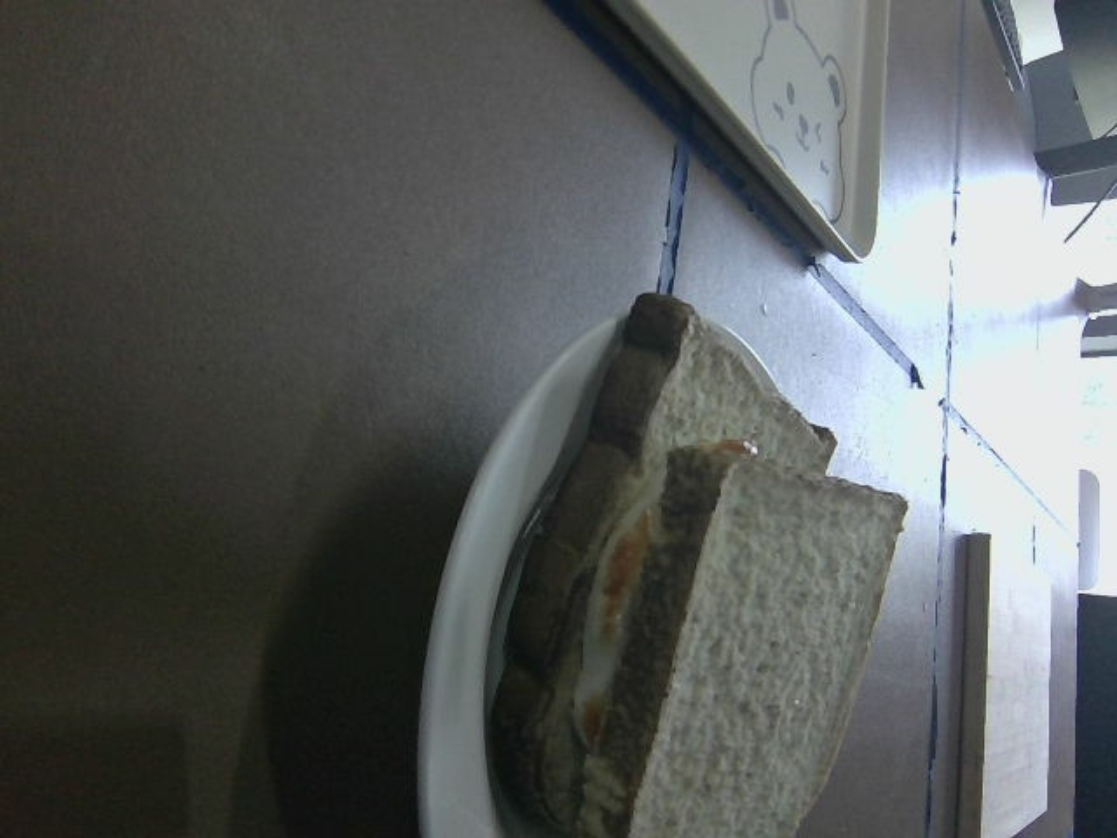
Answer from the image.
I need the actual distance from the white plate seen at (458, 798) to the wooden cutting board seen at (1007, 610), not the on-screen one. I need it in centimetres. 66.1
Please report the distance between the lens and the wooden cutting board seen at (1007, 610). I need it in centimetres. 68.2
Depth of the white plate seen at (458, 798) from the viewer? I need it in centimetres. 16.0
